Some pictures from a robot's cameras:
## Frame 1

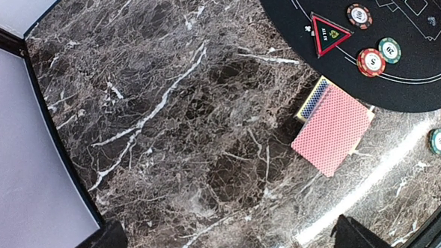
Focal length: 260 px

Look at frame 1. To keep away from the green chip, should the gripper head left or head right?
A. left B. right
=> A
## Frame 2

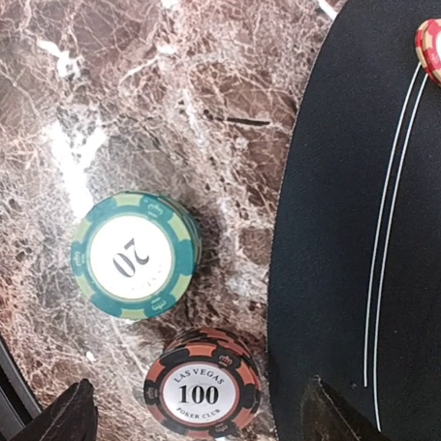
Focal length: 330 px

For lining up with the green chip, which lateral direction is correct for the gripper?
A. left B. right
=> A
